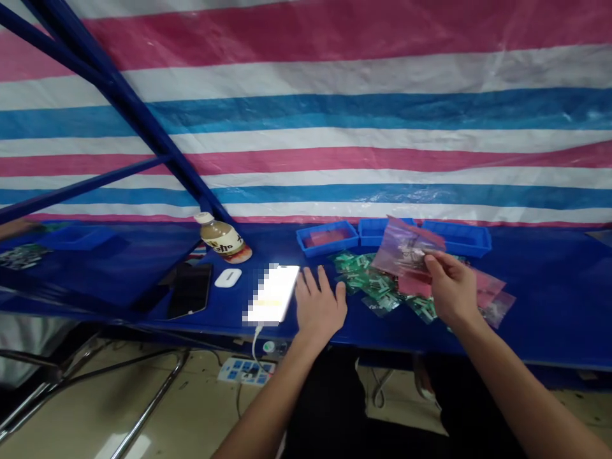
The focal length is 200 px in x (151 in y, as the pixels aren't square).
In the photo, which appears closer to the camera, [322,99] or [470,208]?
[322,99]

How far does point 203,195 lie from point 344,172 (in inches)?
15.76

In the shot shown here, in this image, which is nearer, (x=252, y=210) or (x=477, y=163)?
(x=477, y=163)

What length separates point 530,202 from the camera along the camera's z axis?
43.2cm

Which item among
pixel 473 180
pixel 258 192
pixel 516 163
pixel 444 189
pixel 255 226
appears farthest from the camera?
pixel 255 226

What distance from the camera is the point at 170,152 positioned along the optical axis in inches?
20.35

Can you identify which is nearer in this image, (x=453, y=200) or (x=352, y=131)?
(x=352, y=131)

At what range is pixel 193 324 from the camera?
44.7 cm

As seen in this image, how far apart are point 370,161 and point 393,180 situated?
99mm

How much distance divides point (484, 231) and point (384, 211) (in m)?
0.264

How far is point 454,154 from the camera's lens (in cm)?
40.2

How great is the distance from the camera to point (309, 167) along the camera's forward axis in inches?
21.37

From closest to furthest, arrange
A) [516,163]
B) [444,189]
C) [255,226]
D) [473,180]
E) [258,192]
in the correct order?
1. [516,163]
2. [473,180]
3. [444,189]
4. [258,192]
5. [255,226]

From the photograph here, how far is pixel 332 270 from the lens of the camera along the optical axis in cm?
46.2

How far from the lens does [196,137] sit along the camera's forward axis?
504 millimetres

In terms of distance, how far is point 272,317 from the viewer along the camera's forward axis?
374 mm

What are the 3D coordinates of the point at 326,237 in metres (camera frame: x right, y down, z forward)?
(0.057, 0.029, 0.547)

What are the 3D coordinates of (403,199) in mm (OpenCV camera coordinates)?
(286, -119, 554)

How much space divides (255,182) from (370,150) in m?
0.332

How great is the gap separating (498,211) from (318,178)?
20.27 inches

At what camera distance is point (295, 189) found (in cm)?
60.4

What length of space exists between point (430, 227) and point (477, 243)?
0.125 metres

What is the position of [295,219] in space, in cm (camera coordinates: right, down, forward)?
(-3.0, -4.4, 66.8)
